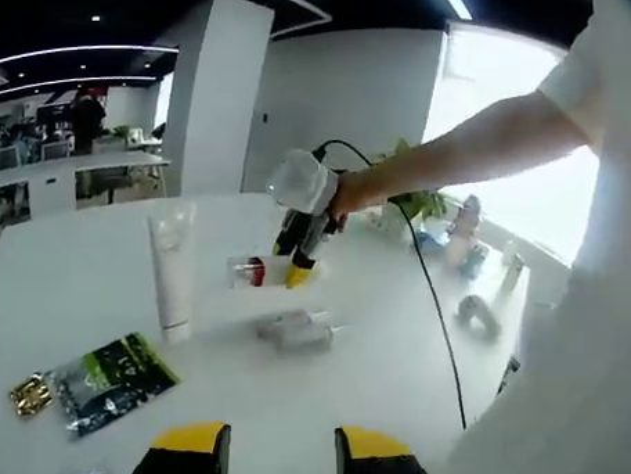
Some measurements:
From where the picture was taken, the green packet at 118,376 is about 26.7 cm away.
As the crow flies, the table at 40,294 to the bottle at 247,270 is 40.8 cm.
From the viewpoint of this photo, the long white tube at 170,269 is 31.7 cm away.
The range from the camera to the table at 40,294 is 35.3 cm.
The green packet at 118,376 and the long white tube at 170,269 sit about 15.2 cm from each other.
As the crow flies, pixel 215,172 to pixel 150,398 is 283.1 cm.
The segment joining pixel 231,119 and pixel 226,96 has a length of 26.1 cm.
